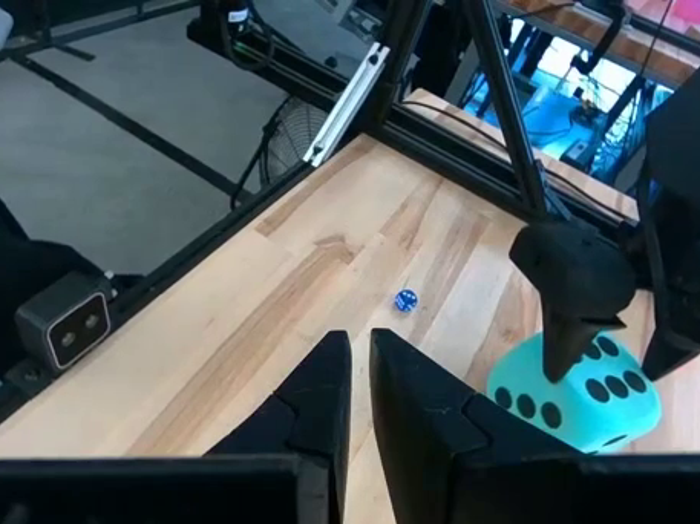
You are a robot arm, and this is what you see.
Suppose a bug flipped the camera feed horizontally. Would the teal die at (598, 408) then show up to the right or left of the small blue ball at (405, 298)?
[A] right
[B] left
[B] left
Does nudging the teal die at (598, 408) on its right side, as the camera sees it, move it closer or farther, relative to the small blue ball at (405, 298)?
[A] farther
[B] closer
[B] closer
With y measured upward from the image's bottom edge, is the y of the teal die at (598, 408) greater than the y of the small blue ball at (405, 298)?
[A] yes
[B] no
[B] no
